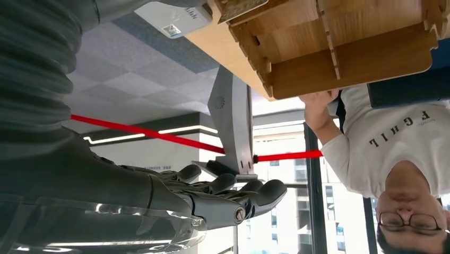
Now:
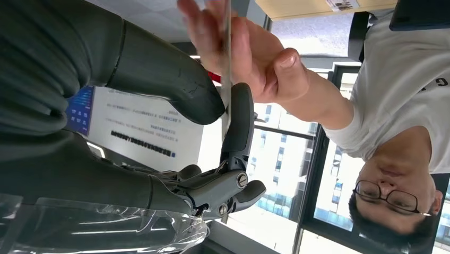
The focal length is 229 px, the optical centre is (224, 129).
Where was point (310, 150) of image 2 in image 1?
[303, 198]
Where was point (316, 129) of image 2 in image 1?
[305, 176]
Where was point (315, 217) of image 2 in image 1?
out of view
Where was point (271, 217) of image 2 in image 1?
out of view
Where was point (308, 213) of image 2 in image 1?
out of view
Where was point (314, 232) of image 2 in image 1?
out of view
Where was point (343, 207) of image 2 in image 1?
[350, 252]
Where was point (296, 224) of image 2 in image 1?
out of view
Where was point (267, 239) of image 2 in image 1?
out of view
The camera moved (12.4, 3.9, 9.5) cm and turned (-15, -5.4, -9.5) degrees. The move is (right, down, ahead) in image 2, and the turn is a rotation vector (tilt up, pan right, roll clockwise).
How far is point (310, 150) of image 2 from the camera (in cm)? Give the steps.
Match in image 1: (303, 198)
Lens distortion: small
Corrected for the turn = (303, 198) rotated by (15, 5.4, 9.5) degrees = (316, 151)
Parallax in x = 316 - 310 = 6 px, too small to triangulate
Depth: about 373.3 cm
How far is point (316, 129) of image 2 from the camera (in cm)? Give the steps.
Match in image 1: (305, 176)
Lens distortion: small
Corrected for the turn = (305, 176) rotated by (15, 5.4, 9.5) degrees = (324, 131)
Parallax in x = 324 - 316 = 8 px, too small to triangulate
Depth: about 368.2 cm
